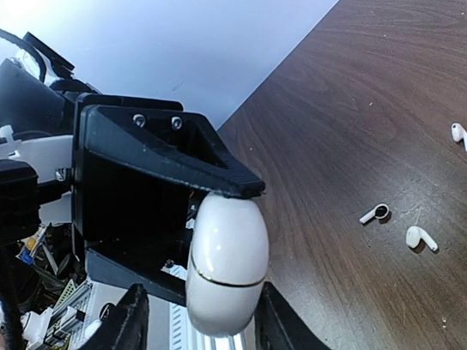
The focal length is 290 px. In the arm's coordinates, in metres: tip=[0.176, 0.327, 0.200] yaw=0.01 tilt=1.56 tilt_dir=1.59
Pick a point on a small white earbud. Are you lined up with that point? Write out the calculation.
Small white earbud: pixel (416, 233)
Spot straight below the gripper: below the picture
Error right in the picture: about 0.078 m
Error up in the picture: about 0.077 m
Picture right, in the arm's axes = (cos(yaw), sin(yaw)) = (cos(0.01), sin(0.01)) = (1.000, 0.010)
Picture up, in the arm's axes = (-sin(yaw), cos(yaw)) = (-0.010, 1.000)
Move = error right * picture right + error up * picture up = 0.078 * (1.000, 0.010) + 0.077 * (-0.010, 1.000) = (0.077, 0.078) m
New position = tip + move = (0.176, 0.327) + (0.077, 0.078) = (0.253, 0.405) m
Distance to move = sqrt(0.077^2 + 0.078^2) = 0.110 m
Lined up (within 0.02 m)? 0.110 >= 0.02, so no
